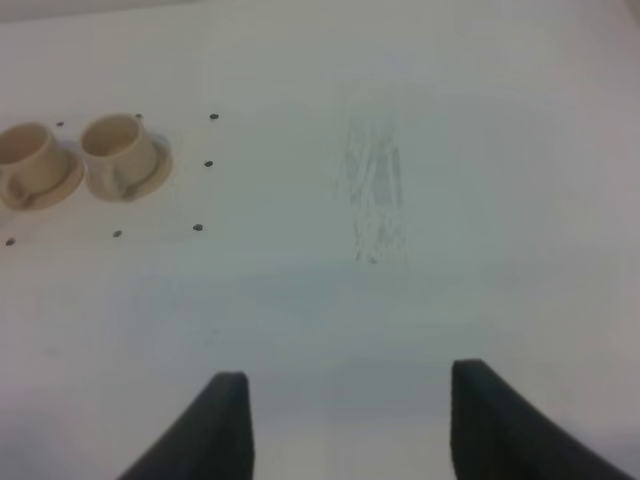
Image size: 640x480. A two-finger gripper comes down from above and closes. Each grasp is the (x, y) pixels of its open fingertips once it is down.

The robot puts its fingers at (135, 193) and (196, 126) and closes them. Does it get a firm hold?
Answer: No

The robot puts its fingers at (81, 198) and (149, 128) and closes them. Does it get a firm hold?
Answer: Yes

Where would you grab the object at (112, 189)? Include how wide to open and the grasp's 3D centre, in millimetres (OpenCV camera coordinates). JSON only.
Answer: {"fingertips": [[78, 179], [165, 145]], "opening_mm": 76, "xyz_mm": [-163, -68, 506]}

